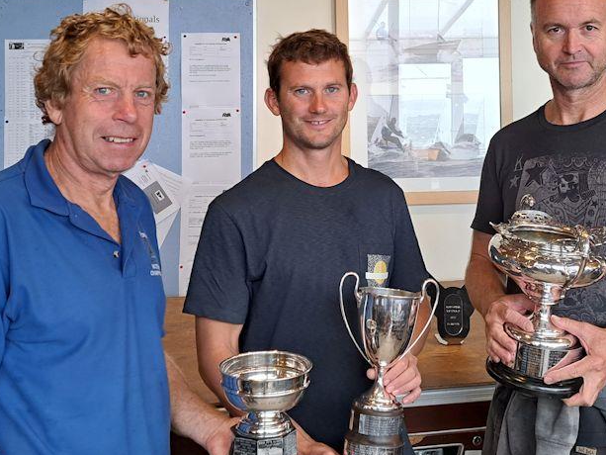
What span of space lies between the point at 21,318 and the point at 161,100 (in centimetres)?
56

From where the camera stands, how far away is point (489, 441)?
5.74 feet

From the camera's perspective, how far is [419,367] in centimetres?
214

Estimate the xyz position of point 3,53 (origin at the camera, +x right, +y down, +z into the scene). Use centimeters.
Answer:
(-125, -73, 276)

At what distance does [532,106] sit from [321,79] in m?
1.75

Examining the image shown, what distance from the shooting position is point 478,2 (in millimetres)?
2894

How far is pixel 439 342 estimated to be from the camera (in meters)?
2.39

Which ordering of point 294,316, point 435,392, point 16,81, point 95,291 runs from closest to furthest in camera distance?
point 95,291 → point 294,316 → point 435,392 → point 16,81

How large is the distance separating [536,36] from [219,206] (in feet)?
2.94

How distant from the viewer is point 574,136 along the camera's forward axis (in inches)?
62.7

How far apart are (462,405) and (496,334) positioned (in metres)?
0.63

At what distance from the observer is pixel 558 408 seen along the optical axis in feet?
5.02

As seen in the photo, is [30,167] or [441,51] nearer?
[30,167]

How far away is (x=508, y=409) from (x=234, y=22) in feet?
6.52

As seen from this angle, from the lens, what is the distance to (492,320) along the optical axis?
61.3 inches

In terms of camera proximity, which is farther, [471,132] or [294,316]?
[471,132]

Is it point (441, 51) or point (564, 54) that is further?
point (441, 51)

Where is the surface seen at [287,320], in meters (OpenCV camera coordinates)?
(-0.04, 0.22, 1.53)

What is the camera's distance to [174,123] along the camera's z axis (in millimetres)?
2843

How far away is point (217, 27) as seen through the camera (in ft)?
9.30

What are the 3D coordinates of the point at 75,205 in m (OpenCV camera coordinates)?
(-0.43, -0.04, 1.24)

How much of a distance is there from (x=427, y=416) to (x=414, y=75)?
4.98ft

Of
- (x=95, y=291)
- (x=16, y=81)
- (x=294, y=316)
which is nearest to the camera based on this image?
(x=95, y=291)
